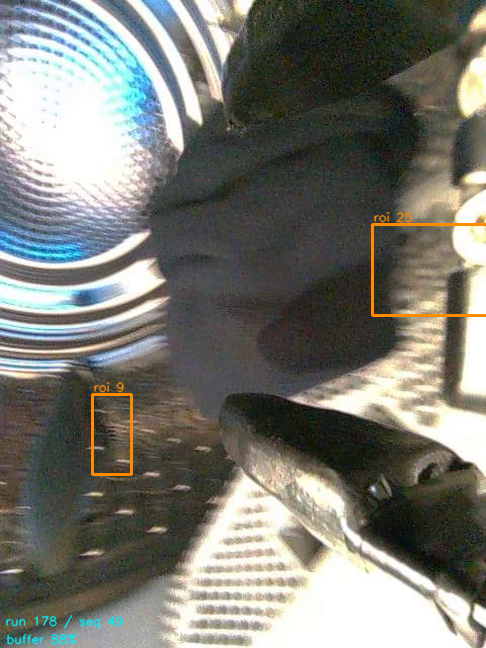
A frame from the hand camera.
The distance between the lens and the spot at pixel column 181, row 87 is 49.6 centimeters.
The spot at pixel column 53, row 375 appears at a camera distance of 57.6 centimeters.
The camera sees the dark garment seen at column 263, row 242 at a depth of 12.2 centimeters.
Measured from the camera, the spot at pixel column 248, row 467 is 7.2 centimeters away.
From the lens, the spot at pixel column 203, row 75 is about 49.0 centimeters away.
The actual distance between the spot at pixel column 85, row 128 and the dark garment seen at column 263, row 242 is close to 48.1 centimeters.
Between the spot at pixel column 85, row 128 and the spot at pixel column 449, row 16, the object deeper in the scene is the spot at pixel column 85, row 128.
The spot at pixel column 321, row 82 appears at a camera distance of 8.3 centimeters.
